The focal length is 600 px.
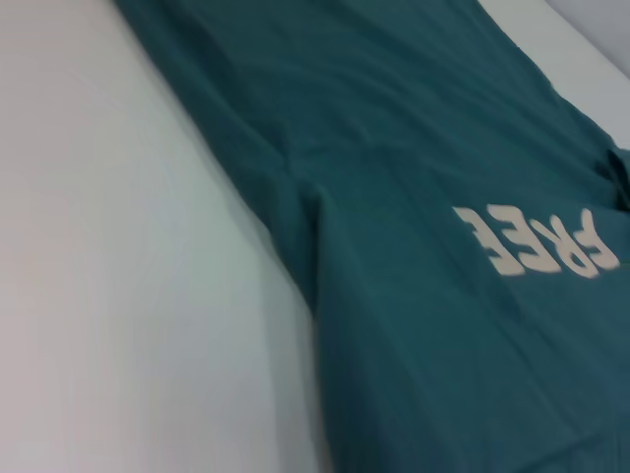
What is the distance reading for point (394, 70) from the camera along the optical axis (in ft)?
1.549

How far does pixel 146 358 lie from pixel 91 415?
1.04 inches

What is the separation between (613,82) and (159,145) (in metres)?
0.757

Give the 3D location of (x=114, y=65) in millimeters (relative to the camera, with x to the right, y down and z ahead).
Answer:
(-97, -87, 302)

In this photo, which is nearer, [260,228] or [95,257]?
[95,257]

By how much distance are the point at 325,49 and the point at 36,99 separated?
23.2 cm

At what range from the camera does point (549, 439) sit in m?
0.256

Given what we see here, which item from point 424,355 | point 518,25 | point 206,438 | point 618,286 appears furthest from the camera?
point 518,25

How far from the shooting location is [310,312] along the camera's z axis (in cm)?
24.7

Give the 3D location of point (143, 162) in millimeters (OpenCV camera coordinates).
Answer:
(-72, -34, 263)

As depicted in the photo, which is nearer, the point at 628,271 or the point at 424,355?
the point at 424,355

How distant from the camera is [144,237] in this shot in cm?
23.3

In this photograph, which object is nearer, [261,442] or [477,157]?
[261,442]

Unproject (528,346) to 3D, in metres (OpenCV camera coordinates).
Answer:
(0.107, 0.052, 0.296)

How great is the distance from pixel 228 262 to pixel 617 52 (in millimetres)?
903

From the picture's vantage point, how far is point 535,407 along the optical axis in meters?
0.266

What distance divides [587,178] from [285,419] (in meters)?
0.389

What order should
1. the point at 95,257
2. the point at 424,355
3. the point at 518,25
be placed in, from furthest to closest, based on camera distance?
the point at 518,25 > the point at 424,355 > the point at 95,257

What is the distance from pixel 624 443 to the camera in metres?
0.279

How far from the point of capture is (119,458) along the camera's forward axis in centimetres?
17.2

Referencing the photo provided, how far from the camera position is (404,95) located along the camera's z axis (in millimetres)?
448

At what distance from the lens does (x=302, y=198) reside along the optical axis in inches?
10.97

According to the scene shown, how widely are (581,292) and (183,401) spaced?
0.872 feet
